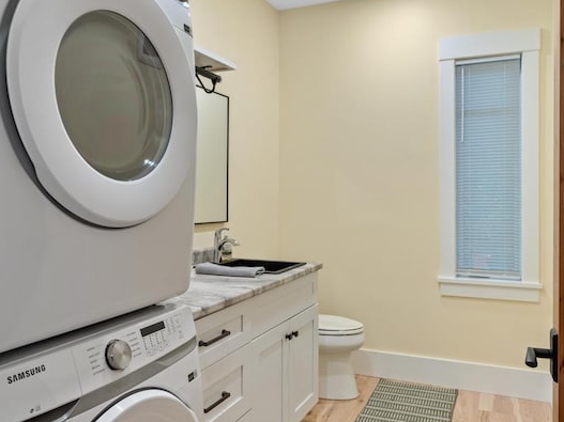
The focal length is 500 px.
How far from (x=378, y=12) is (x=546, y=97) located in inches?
48.9

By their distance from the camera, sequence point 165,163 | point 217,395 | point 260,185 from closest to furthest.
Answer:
point 165,163 < point 217,395 < point 260,185

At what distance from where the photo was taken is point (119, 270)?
1.07 m

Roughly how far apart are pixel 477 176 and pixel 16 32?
303cm

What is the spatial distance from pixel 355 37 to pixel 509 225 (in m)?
1.66

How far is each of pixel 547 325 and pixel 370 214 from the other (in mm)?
1293

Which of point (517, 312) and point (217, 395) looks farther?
point (517, 312)

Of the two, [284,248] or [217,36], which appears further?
[284,248]

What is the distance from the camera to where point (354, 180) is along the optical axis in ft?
11.8

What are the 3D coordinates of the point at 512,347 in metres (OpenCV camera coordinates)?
(1.46, 0.87, 3.20)

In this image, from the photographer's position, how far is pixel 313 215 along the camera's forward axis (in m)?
3.71

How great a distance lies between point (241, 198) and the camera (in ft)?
10.8

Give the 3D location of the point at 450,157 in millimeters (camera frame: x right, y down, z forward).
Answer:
(1112, -354, 3327)

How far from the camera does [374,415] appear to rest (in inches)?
114

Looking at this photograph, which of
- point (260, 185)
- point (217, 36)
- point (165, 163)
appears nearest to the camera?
point (165, 163)

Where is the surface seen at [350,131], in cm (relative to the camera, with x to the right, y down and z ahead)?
(49, -57, 359)

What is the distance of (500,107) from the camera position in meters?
3.24

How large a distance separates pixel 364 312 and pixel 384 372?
16.8 inches

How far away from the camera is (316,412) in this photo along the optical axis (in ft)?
9.64

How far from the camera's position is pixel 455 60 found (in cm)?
330

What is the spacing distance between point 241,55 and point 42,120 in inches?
101

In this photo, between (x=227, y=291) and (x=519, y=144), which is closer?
(x=227, y=291)

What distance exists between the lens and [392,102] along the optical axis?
11.4ft
